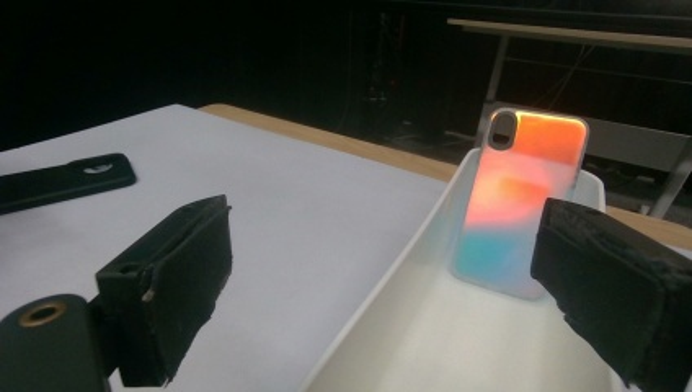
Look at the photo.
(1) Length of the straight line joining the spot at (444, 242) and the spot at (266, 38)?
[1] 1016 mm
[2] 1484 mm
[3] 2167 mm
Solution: [2]
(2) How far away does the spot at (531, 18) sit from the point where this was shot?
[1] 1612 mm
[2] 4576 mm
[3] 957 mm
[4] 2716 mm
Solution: [3]
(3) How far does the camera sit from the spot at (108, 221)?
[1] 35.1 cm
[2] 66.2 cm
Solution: [1]
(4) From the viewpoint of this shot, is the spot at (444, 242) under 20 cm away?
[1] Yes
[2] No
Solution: [2]
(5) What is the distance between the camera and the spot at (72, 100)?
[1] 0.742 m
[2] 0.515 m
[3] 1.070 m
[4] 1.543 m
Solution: [3]
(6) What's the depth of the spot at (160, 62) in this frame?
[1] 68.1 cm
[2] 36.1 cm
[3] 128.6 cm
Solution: [3]
